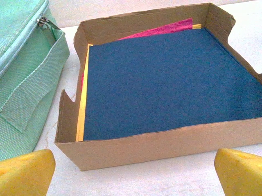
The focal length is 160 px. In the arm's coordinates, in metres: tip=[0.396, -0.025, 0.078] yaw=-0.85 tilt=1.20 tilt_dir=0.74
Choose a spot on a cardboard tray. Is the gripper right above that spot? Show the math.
Cardboard tray: at (135, 151)
Spot straight below the gripper: (139, 187)
Gap right in the picture ≈ -0.001 m
Gap up in the picture ≈ 0.018 m
Picture right, in the arm's axes = (cos(yaw), sin(yaw)) = (cos(-0.85), sin(-0.85)) = (0.660, -0.751)
Picture up, in the arm's axes = (-sin(yaw), cos(yaw)) = (0.751, 0.660)
Move = gap right · picture right + gap up · picture up = -0.001 · (0.660, -0.751) + 0.018 · (0.751, 0.660) = (0.013, 0.013) m
Goal = tip + move = (0.396, -0.025) + (0.013, 0.013) = (0.409, -0.012) m
Distance to move = √(0.013² + 0.013²) = 0.018 m
Lined up (within 0.02 m)? 0.018 < 0.02, so yes
